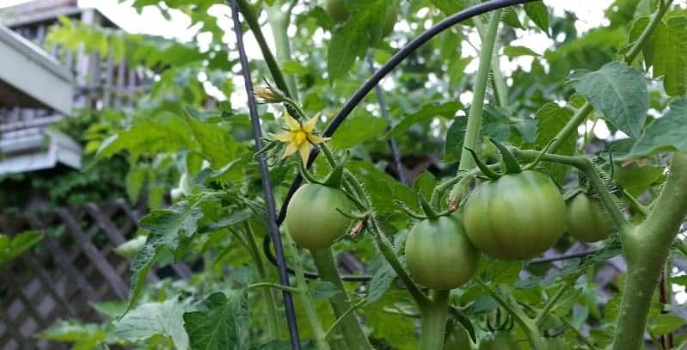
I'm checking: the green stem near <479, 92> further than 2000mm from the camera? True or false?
false
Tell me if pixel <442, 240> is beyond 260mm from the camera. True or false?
true
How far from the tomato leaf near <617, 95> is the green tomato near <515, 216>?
94mm
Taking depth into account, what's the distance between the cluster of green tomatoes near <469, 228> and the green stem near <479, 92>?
174mm
